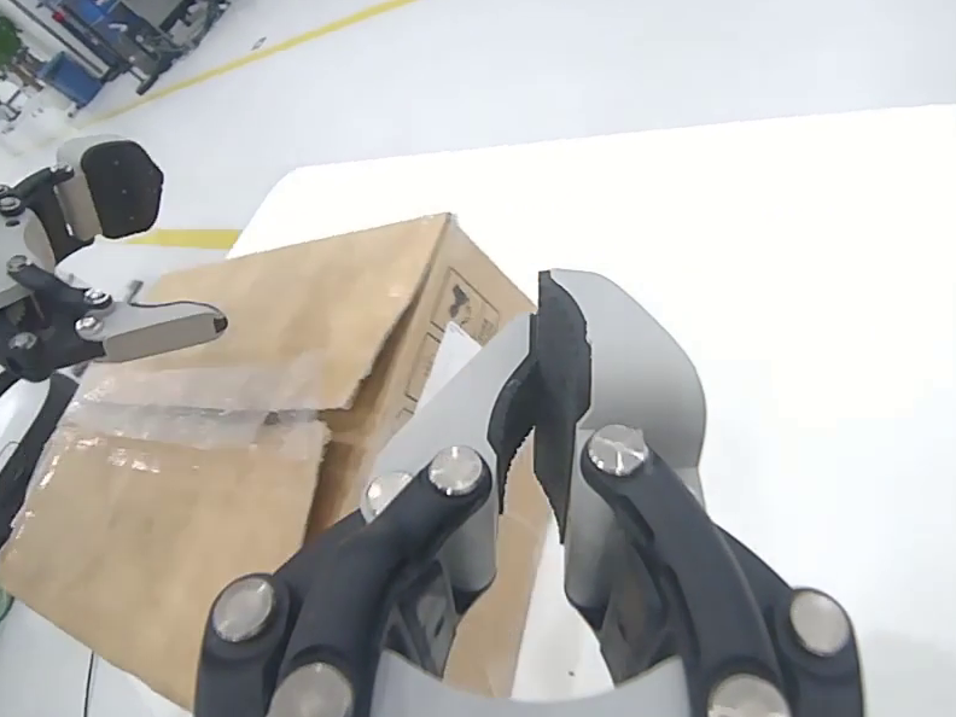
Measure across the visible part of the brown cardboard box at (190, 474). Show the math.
Real size ≈ 28.1 cm
Edge pixels: (60, 626), (407, 222)
Size in the image = √((407 - 60)² + (626 - 222)²) = 533 px
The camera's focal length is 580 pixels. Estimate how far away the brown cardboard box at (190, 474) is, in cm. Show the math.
Distance = focal length · real size / size in the image = 580 · 28.1 / 533 = 30.6 cm
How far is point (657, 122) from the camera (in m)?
1.433
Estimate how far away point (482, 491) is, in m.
0.084
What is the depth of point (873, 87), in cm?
116.7
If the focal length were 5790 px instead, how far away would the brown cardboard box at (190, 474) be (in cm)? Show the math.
Distance = focal length · real size / size in the image = 5790 · 28.1 / 533 = 305.3 cm
